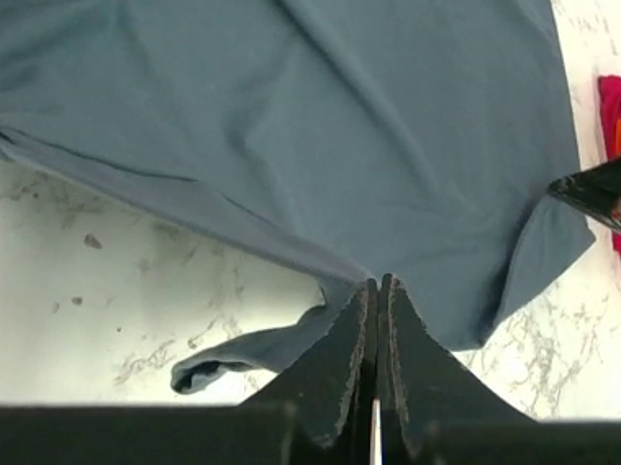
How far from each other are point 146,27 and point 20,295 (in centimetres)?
18.0

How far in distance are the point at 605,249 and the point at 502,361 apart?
23.3 centimetres

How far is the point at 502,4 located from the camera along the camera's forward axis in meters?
0.65

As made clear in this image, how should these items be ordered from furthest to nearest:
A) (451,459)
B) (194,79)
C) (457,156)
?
(457,156) → (194,79) → (451,459)

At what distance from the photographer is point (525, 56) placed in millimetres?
667

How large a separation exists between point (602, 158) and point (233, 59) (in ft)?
1.60

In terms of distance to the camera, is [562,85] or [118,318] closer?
[118,318]

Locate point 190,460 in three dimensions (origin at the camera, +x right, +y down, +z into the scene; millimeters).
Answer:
(-6, 11, 33)

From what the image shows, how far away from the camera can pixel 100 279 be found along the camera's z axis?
14.61 inches

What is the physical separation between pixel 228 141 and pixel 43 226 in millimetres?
125

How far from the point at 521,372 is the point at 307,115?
0.30 metres

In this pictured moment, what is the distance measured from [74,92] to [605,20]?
71.0 centimetres

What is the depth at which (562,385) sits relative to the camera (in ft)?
1.96

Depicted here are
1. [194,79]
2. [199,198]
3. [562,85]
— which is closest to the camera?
[199,198]

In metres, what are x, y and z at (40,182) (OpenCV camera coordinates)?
(-0.145, -0.027, 0.363)

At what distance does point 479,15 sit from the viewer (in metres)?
0.63

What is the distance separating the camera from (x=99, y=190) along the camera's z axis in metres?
0.34

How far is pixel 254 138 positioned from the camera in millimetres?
434

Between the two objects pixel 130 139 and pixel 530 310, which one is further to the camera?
pixel 530 310

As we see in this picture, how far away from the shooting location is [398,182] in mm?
518

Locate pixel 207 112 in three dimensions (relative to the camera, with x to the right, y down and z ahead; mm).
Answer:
(-66, -78, 424)

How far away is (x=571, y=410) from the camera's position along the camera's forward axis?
0.60 metres
